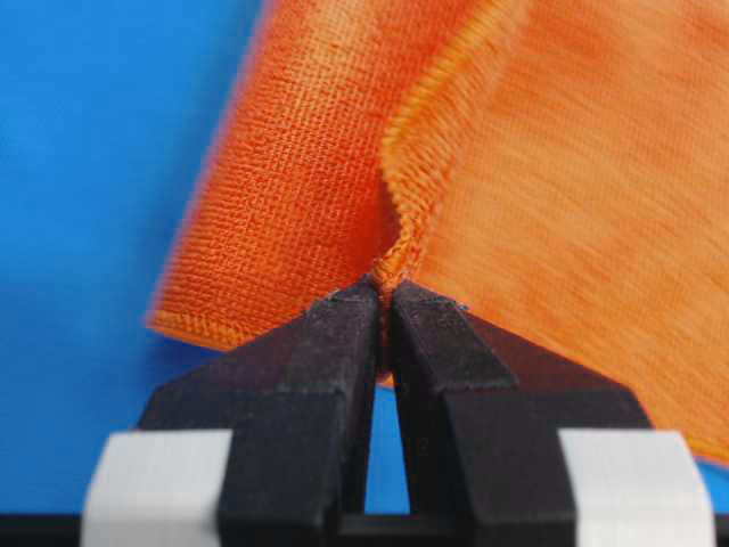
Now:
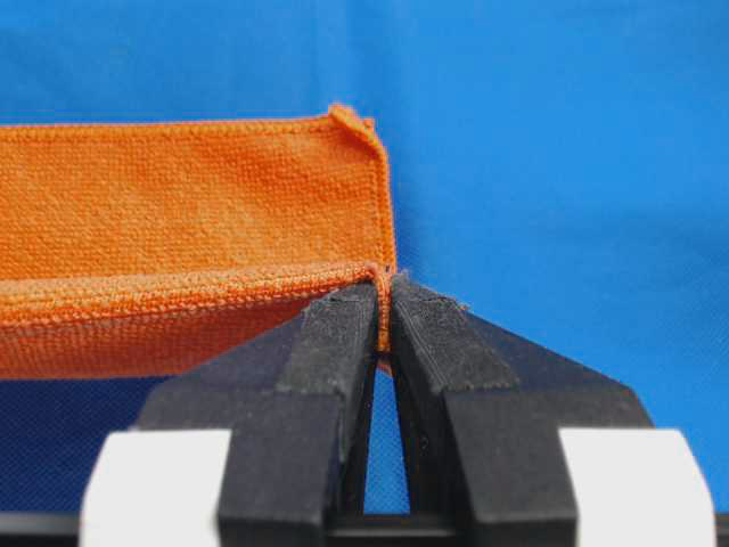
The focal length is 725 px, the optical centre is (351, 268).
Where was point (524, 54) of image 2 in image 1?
out of view
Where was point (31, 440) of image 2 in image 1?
out of view
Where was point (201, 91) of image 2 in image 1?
out of view
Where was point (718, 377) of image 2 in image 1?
out of view
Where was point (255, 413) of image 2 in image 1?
on the gripper
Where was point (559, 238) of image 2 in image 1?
out of view
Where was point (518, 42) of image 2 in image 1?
out of view
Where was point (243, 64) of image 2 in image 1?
out of view
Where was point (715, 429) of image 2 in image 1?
out of view
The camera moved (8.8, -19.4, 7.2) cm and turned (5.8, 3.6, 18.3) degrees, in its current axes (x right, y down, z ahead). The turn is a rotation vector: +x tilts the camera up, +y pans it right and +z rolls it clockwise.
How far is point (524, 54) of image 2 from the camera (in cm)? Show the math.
Match in image 1: out of view, so can't triangulate
Depth ≈ 27.3 cm
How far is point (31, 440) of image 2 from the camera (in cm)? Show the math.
Match in image 1: out of view, so can't triangulate
Depth ≈ 20.8 cm
